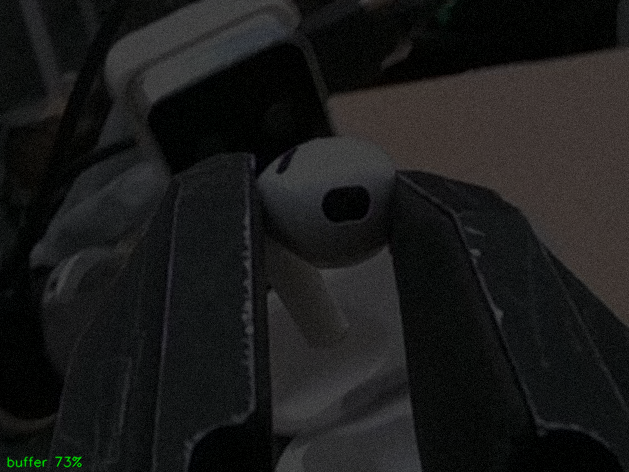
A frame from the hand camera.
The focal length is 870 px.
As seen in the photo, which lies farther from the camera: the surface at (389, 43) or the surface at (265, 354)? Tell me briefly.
The surface at (389, 43), by depth.
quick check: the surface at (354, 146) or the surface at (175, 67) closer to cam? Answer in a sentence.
I'd say the surface at (354, 146).
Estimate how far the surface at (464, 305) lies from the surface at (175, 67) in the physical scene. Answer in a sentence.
The distance is about 135 mm.
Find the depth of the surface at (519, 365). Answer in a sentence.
The camera is 66 mm from the surface at (519, 365).
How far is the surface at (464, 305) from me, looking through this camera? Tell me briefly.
Maybe 73 mm.
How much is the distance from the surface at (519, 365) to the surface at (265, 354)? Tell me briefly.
Estimated: 19 mm.
